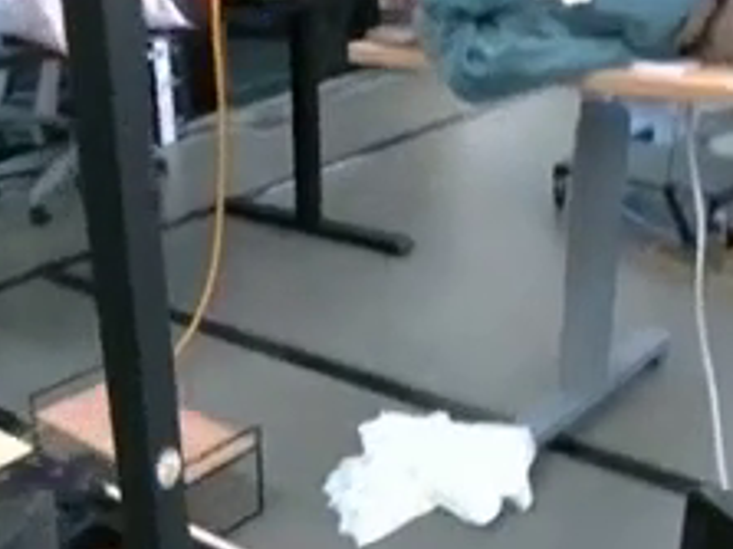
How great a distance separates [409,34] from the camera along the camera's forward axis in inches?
73.36

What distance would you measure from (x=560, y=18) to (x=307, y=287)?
4.709 ft

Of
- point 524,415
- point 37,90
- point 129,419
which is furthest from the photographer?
point 37,90

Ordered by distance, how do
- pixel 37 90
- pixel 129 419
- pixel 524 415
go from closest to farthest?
pixel 129 419 → pixel 524 415 → pixel 37 90

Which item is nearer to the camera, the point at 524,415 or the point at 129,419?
the point at 129,419

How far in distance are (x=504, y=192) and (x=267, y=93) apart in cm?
109.1

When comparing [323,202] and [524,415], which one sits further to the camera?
[323,202]

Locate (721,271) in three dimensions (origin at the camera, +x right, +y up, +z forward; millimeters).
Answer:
(960, 3, 3010)

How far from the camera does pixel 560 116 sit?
4.440 metres

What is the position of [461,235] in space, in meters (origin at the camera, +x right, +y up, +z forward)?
(0.277, 0.113, 3.263)

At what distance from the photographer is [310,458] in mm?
2107

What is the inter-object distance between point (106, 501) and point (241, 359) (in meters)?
2.007

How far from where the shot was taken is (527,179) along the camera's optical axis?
12.191 ft

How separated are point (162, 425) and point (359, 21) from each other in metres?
2.491

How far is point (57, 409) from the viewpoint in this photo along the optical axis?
198.7 cm

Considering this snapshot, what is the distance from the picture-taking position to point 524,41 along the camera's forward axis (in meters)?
1.624

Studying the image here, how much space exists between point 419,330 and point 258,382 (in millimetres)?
455

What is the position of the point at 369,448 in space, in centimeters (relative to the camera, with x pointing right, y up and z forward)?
(0.2, -34.3, 207.8)

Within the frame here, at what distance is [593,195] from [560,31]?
50.7cm

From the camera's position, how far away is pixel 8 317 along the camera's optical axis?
2.721 metres

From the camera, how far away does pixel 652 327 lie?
2.554 m

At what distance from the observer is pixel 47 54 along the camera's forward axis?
6.705 ft
